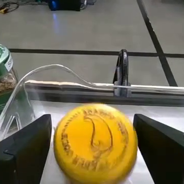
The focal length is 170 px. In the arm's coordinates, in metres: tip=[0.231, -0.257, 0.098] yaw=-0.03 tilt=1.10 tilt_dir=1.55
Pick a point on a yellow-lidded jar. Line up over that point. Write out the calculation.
Yellow-lidded jar: pixel (94, 143)
Where the gripper would land: (94, 120)
Error right in the image ≈ -0.001 m
Error up in the image ≈ -0.022 m
Image right, in the arm's axes = (cos(yaw), sin(yaw)) = (cos(-0.03), sin(-0.03)) = (1.000, -0.030)
Image up, in the arm's axes = (-sin(yaw), cos(yaw)) = (0.030, 1.000)
Move = error right * image right + error up * image up = -0.001 * (1.000, -0.030) + (-0.022) * (0.030, 1.000) = (-0.002, -0.022) m
Goal = tip + move = (0.231, -0.257) + (-0.002, -0.022) = (0.229, -0.279) m
Length of the move = sqrt((-0.002)^2 + (-0.022)^2) = 0.022 m
Already lined up (within 0.02 m)? 0.022 >= 0.02, so no
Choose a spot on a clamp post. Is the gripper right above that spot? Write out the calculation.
Clamp post: pixel (122, 71)
Where the gripper would land: (94, 120)
Error right in the image ≈ 0.053 m
Error up in the image ≈ 0.128 m
Image right, in the arm's axes = (cos(yaw), sin(yaw)) = (cos(-0.03), sin(-0.03)) = (1.000, -0.030)
Image up, in the arm's axes = (-sin(yaw), cos(yaw)) = (0.030, 1.000)
Move = error right * image right + error up * image up = 0.053 * (1.000, -0.030) + 0.128 * (0.030, 1.000) = (0.057, 0.126) m
Goal = tip + move = (0.231, -0.257) + (0.057, 0.126) = (0.288, -0.131) m
Length of the move = sqrt(0.057^2 + 0.126^2) = 0.138 m
Lined up (within 0.02 m)? 0.138 >= 0.02, so no
